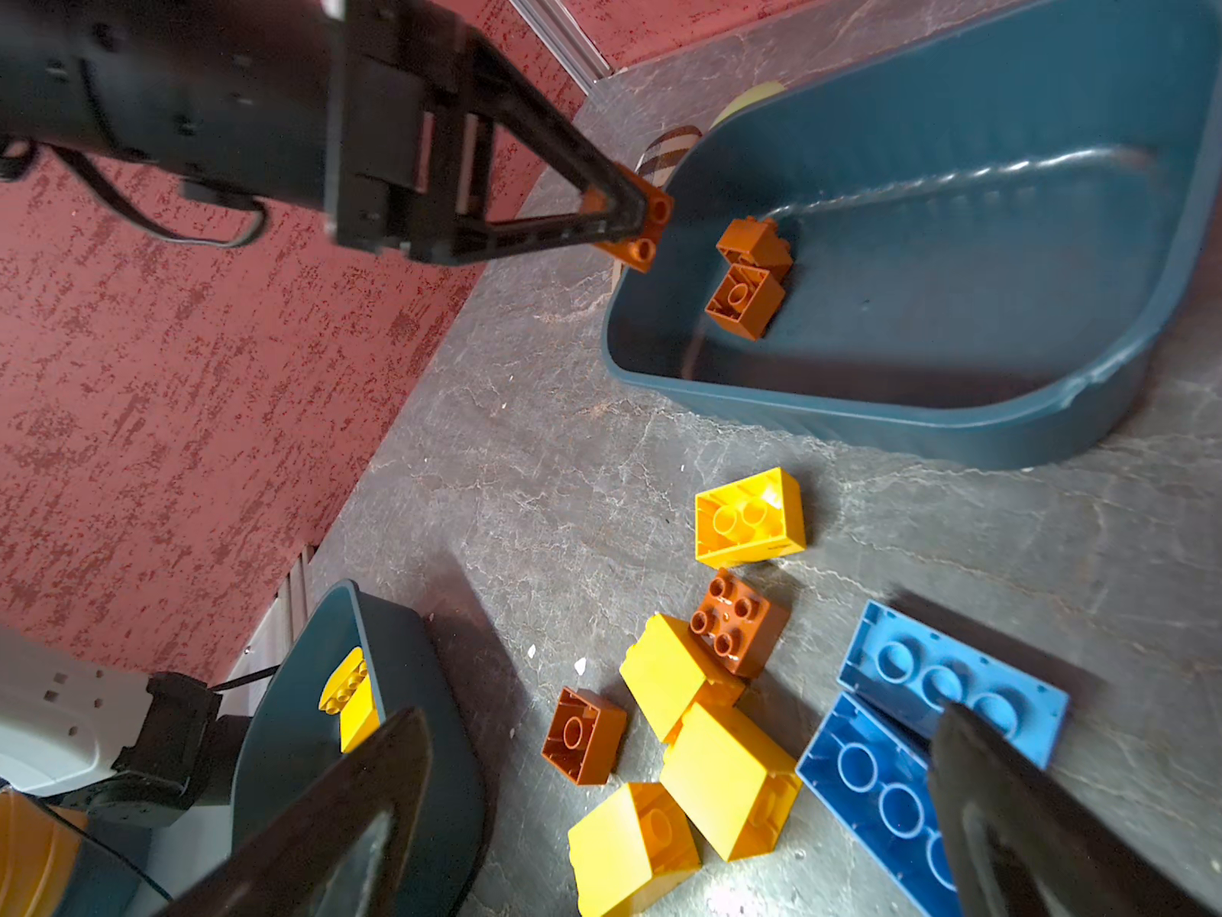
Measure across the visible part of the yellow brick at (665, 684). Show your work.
Physical size ≈ 3.7 cm
Opposite edges: (639, 708), (705, 649)
Size in the image = √((705 - 639)² + (708 - 649)²) = 89 px
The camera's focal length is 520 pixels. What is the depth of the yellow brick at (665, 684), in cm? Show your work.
Distance = focal length × physical size / size in the image = 520 × 3.7 / 89 = 21.6 cm
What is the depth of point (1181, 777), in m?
0.139
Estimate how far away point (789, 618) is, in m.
0.227
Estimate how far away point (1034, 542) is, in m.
0.181
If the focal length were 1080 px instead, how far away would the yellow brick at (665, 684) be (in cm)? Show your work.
Distance = focal length × physical size / size in the image = 1080 × 3.7 / 89 = 44.9 cm
